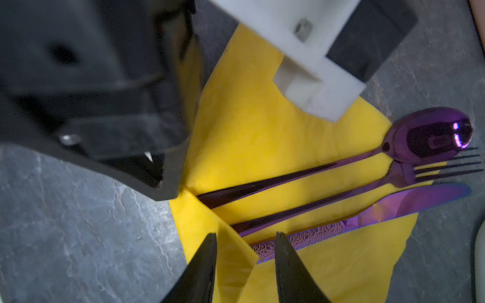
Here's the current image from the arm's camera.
[INFO] required end effector move to reach the spoon seen at column 427, row 138: 13.5 centimetres to the right, 3.6 centimetres up, 5.1 centimetres forward
